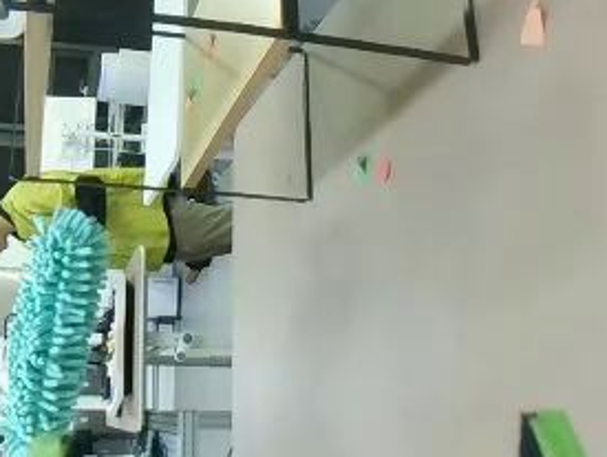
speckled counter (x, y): Speckled counter not visible.
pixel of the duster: 51,330
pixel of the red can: No red can in this image.
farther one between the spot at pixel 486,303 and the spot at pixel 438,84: The spot at pixel 438,84.
